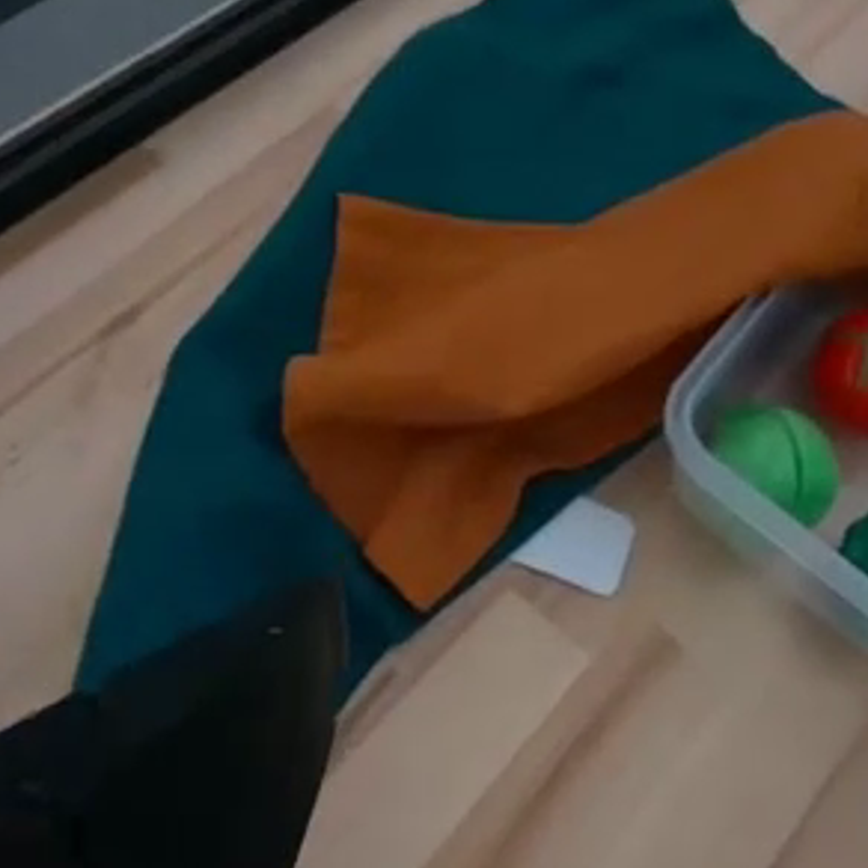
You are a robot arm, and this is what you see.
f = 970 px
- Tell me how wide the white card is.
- 3.6 centimeters
